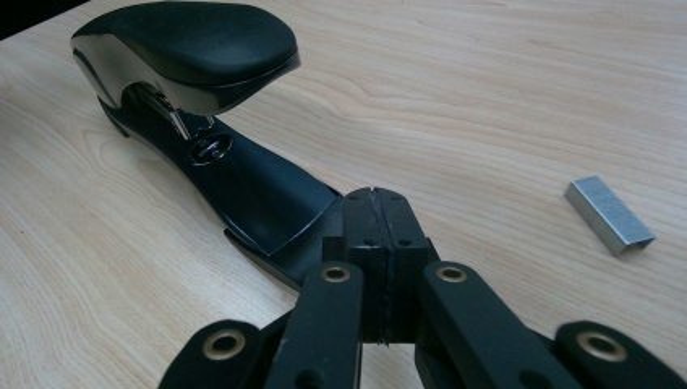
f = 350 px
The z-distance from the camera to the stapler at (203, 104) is 0.10 metres.
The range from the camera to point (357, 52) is 0.28 metres.
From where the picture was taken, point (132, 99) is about 0.21 metres away.
